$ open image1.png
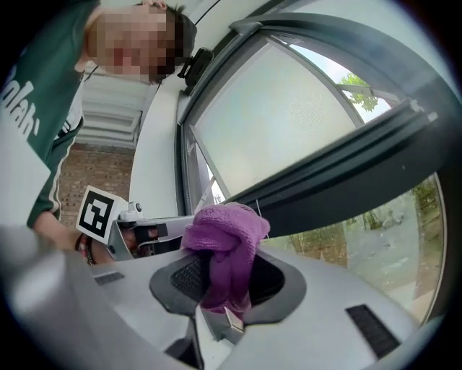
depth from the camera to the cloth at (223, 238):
3.0 inches
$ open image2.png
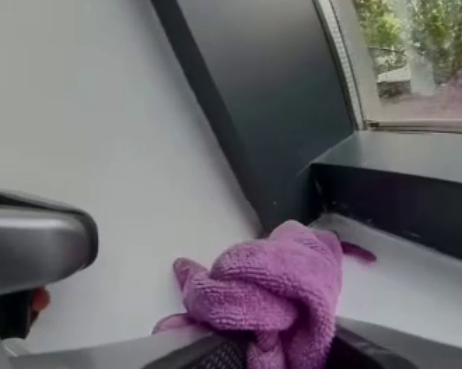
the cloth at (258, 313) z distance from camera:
2.6 inches
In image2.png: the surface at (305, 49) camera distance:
5.8 inches
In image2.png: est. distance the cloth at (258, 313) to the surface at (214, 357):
0.9 inches
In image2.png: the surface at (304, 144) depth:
6.3 inches
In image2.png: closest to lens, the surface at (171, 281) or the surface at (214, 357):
the surface at (214, 357)
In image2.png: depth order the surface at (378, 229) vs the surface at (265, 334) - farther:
the surface at (378, 229)
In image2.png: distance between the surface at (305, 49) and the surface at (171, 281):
8.8 inches
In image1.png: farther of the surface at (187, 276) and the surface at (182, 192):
the surface at (182, 192)
